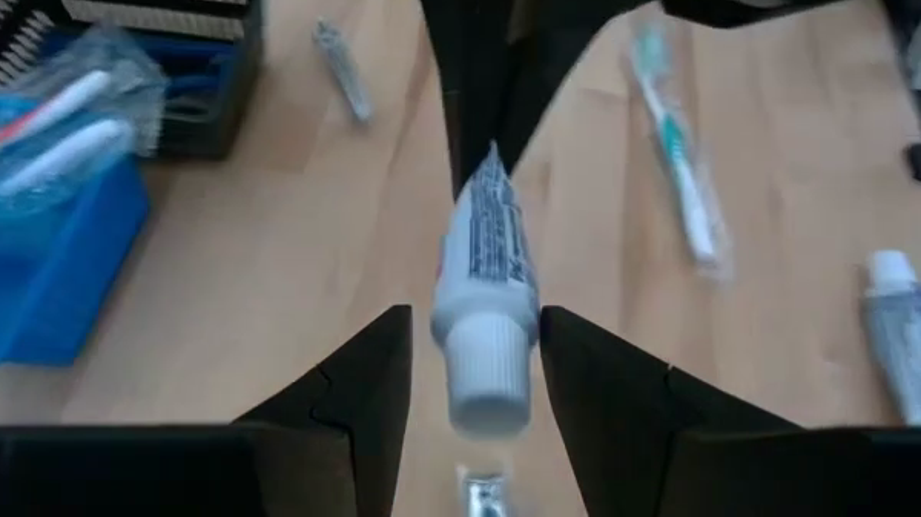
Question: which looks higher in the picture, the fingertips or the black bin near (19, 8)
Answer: the black bin near (19, 8)

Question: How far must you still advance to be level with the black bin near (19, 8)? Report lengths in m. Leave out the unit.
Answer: 0.212

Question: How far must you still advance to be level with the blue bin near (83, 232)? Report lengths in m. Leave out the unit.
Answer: 0.094

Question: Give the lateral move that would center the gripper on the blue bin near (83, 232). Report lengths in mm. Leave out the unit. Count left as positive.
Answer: +153

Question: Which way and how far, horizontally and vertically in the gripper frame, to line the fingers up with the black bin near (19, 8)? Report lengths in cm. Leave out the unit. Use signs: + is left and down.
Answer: +24.7, -8.7

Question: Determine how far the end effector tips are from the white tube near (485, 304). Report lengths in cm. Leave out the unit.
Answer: 1.0

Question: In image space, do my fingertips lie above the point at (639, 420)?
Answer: yes

